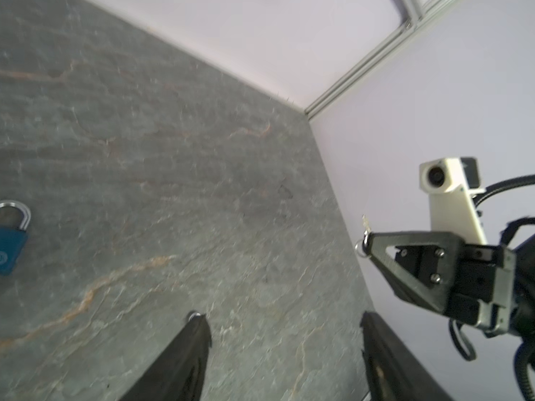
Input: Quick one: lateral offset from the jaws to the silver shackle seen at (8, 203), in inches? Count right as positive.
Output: -10.3
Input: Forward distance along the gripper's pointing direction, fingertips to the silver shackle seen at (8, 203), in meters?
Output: 0.145
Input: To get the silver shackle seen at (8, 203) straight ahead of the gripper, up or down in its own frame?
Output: down
